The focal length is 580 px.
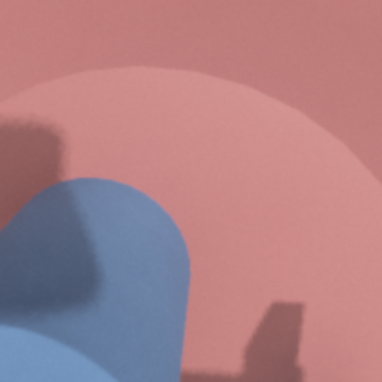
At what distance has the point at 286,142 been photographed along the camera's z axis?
13.4 centimetres

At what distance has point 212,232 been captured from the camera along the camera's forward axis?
0.14m

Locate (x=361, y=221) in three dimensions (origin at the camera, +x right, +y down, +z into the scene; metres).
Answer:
(0.037, 0.007, 0.139)

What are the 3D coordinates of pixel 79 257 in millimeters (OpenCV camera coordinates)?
(-19, 11, 97)

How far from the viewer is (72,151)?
0.448ft

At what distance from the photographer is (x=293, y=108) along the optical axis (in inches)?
5.18

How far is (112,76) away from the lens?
0.429 ft

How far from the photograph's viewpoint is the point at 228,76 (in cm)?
13.0

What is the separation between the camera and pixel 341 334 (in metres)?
0.15

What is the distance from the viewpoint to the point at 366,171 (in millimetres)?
135
